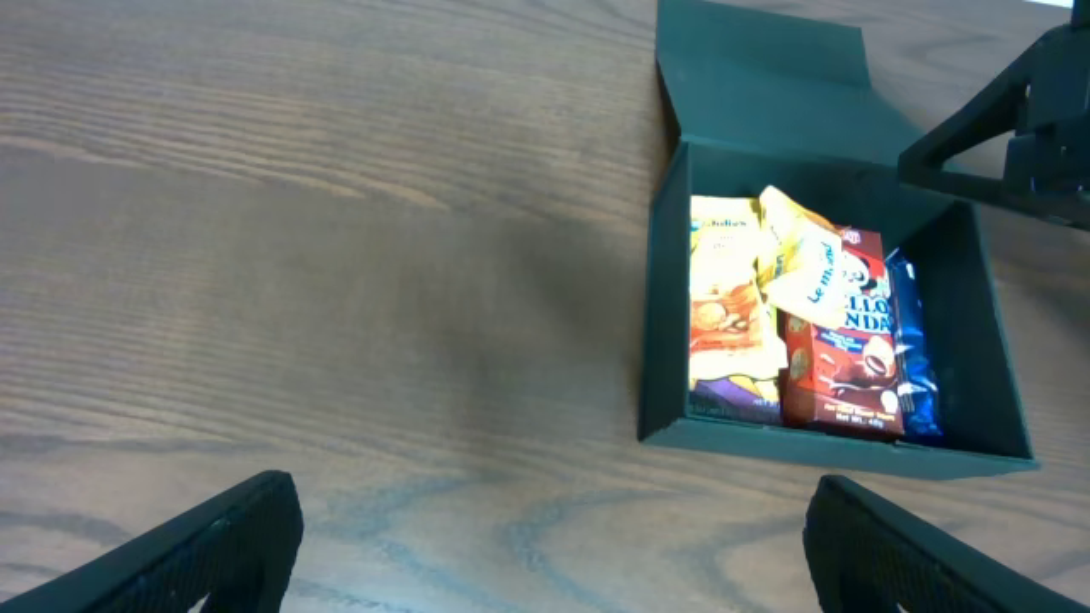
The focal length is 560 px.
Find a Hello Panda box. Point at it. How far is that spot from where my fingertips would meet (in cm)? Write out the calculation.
Where the fingertips would meet: pixel (544, 503), depth ≈ 9.5 cm
Hello Panda box: pixel (842, 377), depth ≈ 33.1 cm
Forward = object depth - fingertip depth = 33.1 - 9.5 = 23.6 cm
Right of the fingertips ≈ 17.7 cm
Down from the fingertips ≈ 0.8 cm
Straight-line distance = √(forward² + right² + down²) = √(23.6² + 17.7² + 0.8²) = 29.5 cm
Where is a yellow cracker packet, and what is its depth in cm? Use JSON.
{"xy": [801, 281], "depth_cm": 34.1}
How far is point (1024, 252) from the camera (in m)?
0.45
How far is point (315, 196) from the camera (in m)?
0.40
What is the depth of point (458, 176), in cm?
41.6
